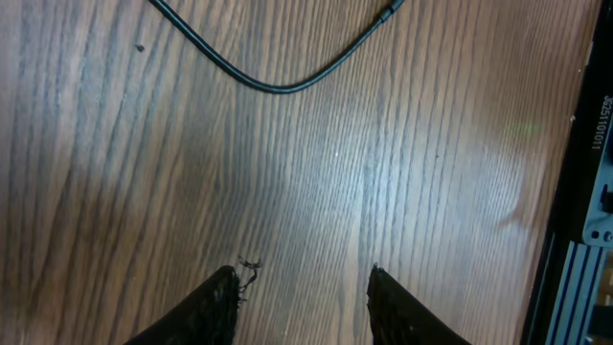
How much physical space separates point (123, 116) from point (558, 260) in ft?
1.152

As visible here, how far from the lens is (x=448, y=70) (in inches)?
8.55

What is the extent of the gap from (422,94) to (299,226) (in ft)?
0.400

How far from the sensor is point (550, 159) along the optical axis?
0.891ft

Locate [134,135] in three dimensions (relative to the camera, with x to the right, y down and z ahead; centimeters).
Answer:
(-8.4, -1.8, 15.1)

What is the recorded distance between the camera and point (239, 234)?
176 millimetres

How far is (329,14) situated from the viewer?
0.180 meters

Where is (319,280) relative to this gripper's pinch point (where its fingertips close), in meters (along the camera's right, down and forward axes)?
(0.009, 0.035, 0.104)

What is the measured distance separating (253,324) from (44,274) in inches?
4.28

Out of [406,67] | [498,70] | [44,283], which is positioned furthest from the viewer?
[498,70]

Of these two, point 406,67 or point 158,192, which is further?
point 406,67

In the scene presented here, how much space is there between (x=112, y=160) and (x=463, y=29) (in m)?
0.235

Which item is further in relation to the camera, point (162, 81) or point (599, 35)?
point (599, 35)

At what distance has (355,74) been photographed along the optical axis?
0.626 feet

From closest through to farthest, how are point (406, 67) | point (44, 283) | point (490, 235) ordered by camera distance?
point (44, 283) → point (406, 67) → point (490, 235)

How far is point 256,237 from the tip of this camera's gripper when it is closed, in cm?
8.9

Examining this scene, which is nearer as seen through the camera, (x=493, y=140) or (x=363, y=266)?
(x=363, y=266)

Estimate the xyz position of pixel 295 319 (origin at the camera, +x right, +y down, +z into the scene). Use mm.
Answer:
(-8, 93, 197)

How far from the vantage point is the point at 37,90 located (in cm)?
13.4

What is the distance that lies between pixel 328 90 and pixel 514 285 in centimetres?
24.6

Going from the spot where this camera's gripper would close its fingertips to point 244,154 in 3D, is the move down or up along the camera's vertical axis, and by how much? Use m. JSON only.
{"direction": "up", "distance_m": 0.044}

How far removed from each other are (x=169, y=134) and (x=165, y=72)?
3.0 cm

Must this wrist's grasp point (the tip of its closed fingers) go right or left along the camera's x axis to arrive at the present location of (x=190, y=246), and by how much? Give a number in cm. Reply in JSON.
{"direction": "left", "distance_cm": 6.2}

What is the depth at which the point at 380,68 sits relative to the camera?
0.645 feet

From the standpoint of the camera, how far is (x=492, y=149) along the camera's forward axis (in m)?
0.243

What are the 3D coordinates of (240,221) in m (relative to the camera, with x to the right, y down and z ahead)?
(-0.038, 0.027, 0.176)

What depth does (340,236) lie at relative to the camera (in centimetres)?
20.1
